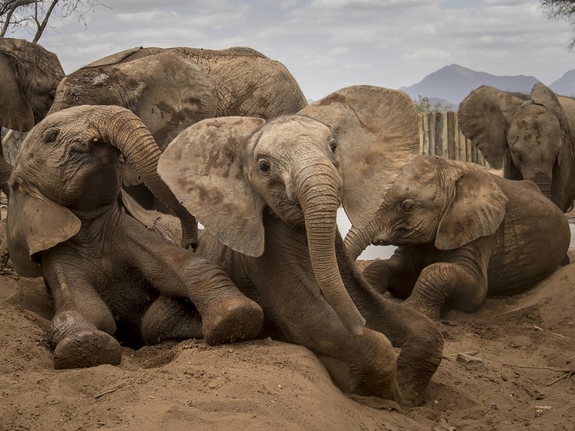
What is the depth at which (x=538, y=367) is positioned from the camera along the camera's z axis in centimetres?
587

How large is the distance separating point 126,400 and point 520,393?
2.48 metres

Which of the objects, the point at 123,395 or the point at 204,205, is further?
the point at 204,205

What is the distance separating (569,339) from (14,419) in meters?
3.99

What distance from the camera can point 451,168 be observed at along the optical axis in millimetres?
7368

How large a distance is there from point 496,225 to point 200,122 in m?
3.20

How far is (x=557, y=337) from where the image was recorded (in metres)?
6.57

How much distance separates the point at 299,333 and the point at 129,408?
4.06 feet

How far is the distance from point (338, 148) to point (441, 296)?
2.52 metres

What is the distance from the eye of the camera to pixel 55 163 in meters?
5.34

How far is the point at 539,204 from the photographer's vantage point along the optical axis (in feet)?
26.0

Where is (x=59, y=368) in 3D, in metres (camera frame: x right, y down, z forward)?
(-1.12, 0.75, 4.70)

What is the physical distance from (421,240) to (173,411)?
3.87 metres

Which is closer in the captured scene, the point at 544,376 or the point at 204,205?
the point at 204,205

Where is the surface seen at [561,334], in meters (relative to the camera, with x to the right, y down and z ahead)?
(1.90, 0.83, 6.66)

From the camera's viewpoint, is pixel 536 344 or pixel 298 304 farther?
pixel 536 344

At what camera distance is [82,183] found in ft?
17.6

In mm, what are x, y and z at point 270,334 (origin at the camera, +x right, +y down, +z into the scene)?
(-90, 640, 5148)

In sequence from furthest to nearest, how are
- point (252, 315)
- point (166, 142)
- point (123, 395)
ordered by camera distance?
point (166, 142), point (252, 315), point (123, 395)

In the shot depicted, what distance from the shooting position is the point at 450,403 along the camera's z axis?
16.8 feet

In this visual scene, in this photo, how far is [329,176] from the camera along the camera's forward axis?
4.28 metres

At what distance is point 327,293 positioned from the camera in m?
4.31

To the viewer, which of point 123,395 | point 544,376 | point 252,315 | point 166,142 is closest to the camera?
point 123,395
